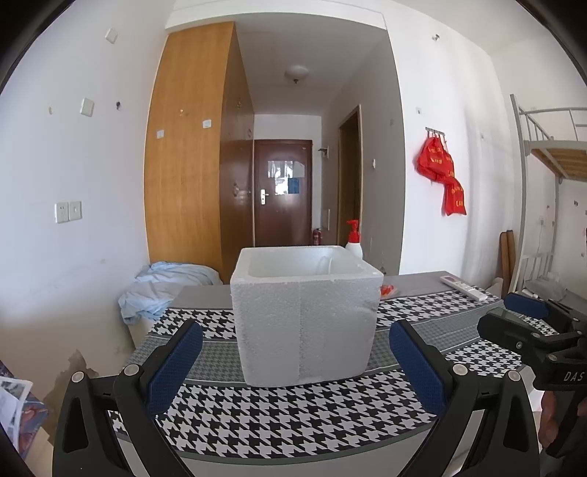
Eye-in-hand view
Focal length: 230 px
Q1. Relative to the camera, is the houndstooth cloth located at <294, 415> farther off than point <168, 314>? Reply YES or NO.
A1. NO

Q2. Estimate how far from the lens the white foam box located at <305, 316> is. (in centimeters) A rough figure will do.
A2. 25 cm.

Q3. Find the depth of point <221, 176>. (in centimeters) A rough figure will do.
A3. Somewhere near 142 cm.

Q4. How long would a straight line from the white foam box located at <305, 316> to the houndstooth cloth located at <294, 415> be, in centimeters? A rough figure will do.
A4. 13 cm

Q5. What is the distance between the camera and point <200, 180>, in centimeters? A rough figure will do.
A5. It's roughly 135 cm from the lens.

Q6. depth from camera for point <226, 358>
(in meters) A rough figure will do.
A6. 0.33 m, roughly.

